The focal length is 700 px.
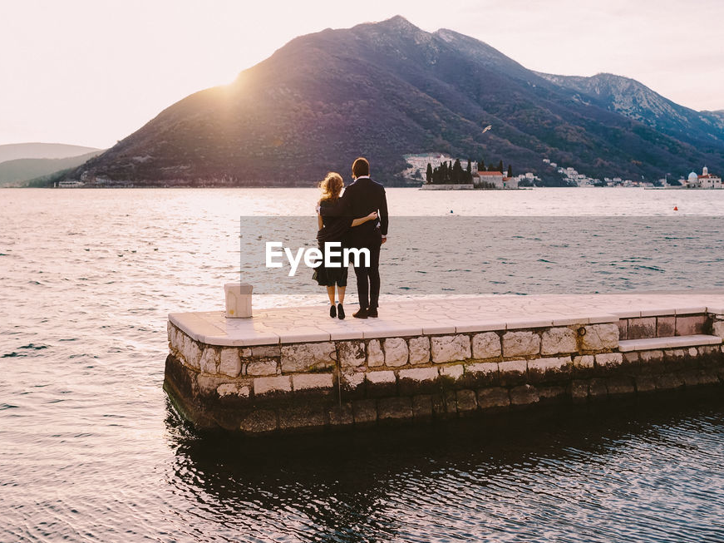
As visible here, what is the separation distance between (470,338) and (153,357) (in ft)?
29.4

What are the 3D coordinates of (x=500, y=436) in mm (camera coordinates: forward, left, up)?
(10159, -2041, -2412)

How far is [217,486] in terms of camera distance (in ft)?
28.8

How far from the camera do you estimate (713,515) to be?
7456 mm

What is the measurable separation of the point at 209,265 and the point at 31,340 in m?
20.1

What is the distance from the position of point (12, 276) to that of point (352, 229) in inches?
1156

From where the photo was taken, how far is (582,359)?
11193 mm

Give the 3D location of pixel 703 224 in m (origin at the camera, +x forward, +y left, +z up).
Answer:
(77.36, -39.05, 5.30)

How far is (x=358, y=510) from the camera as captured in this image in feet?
26.0

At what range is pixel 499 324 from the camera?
35.2ft

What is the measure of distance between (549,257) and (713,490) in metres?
35.7

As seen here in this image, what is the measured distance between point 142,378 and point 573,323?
8.77m

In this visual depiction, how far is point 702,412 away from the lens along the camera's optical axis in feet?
36.7

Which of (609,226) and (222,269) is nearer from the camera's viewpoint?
(222,269)

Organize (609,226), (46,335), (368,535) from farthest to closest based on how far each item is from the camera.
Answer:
(609,226), (46,335), (368,535)

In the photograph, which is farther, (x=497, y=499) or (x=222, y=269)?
(x=222, y=269)

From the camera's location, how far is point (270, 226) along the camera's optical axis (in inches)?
3086

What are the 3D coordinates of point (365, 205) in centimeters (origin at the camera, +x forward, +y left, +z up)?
(1121, -6, 106)

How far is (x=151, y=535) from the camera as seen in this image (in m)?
7.54

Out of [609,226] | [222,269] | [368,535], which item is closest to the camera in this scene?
[368,535]

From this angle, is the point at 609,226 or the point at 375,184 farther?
the point at 609,226

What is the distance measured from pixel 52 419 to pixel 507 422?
7540 millimetres

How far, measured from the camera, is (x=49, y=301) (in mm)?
26507
